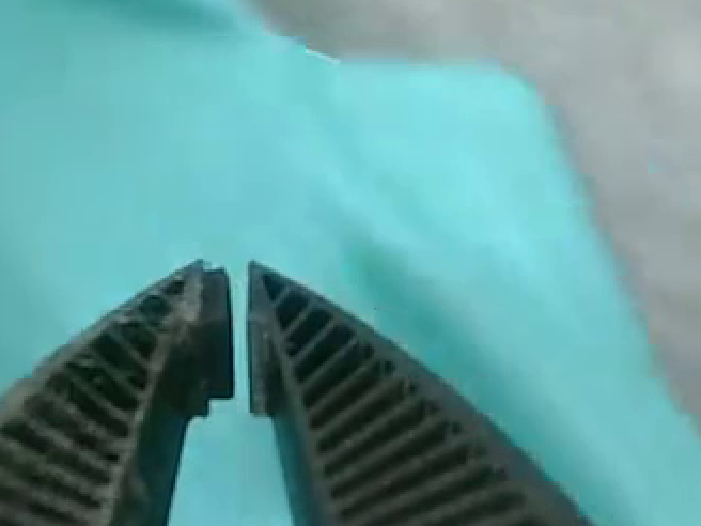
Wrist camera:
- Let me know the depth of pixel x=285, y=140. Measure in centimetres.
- That's 17 cm.
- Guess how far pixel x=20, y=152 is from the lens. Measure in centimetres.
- About 17 cm.
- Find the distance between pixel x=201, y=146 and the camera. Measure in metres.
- It's 0.17 m away.
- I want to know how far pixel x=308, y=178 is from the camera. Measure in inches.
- It's 7 in away.
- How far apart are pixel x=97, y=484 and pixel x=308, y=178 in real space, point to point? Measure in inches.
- It comes to 3 in.
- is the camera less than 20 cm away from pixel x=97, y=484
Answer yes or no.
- Yes.
